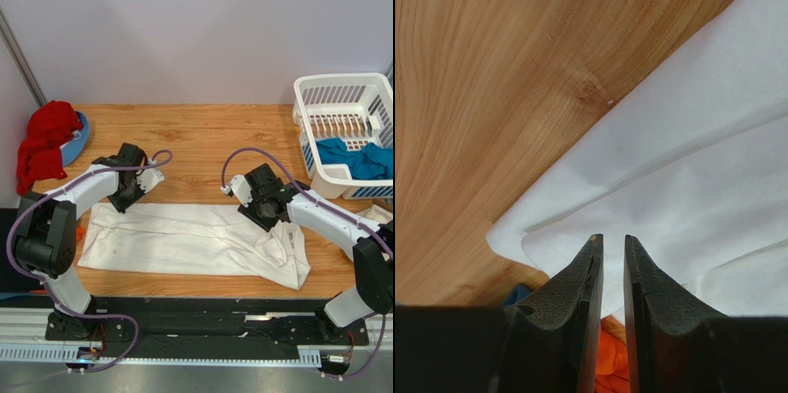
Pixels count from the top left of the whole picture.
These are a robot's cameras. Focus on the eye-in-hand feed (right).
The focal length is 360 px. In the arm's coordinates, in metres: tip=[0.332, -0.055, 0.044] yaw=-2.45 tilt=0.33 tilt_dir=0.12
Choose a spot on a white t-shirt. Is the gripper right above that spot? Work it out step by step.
White t-shirt: at (769, 163)
Where the gripper would land: (628, 209)
Gap right in the picture ~ 0.053 m
Gap up in the picture ~ 0.036 m
Picture right, in the arm's axes = (cos(yaw), sin(yaw)) = (cos(-2.45), sin(-2.45)) = (-0.770, -0.638)
Picture up, in the arm's axes = (-sin(yaw), cos(yaw)) = (0.638, -0.770)
Move = gap right * picture right + gap up * picture up = 0.053 * (-0.770, -0.638) + 0.036 * (0.638, -0.770) = (-0.018, -0.062) m
New position = tip + move = (0.332, -0.055) + (-0.018, -0.062) = (0.314, -0.117) m
Length of the move = sqrt((-0.018)**2 + (-0.062)**2) = 0.065 m
Lined up (within 0.02 m)? 0.065 >= 0.02, so no
